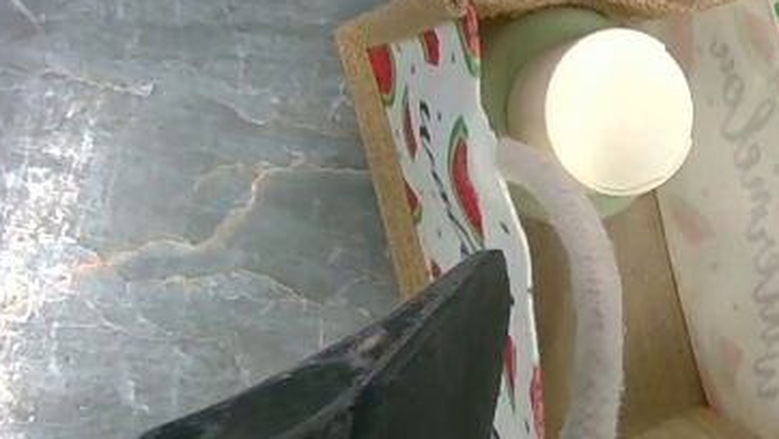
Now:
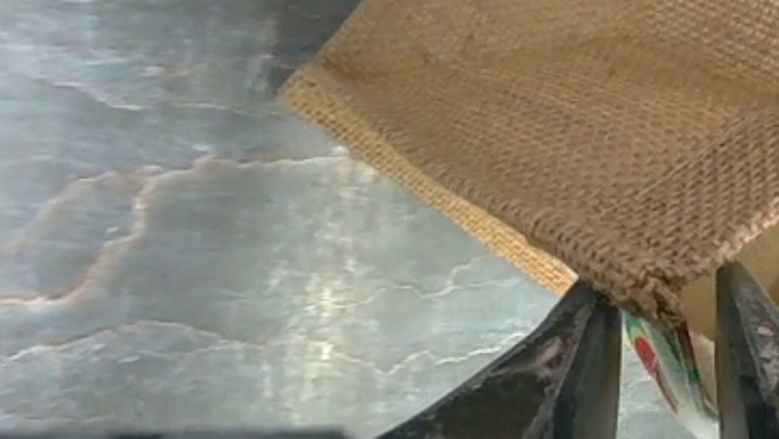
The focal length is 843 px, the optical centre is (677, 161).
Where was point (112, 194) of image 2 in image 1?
[239, 178]
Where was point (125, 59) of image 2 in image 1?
[259, 91]
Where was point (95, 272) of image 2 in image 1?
[221, 230]
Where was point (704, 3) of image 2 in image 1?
hidden
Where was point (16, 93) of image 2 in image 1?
[194, 106]
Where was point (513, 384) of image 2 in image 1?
on the gripper
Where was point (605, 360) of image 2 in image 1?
on the gripper
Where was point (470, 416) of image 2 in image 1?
on the gripper
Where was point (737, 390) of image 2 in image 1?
on the gripper
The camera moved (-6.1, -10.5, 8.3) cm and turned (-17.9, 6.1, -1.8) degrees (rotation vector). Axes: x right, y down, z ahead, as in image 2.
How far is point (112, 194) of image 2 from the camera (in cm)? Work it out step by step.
In image 1: (239, 178)
Lens distortion: too large to triangulate
Depth by eye: about 20.9 cm
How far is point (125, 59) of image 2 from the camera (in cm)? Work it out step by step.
In image 1: (259, 91)
Lens distortion: too large to triangulate
Depth by eye: about 20.2 cm
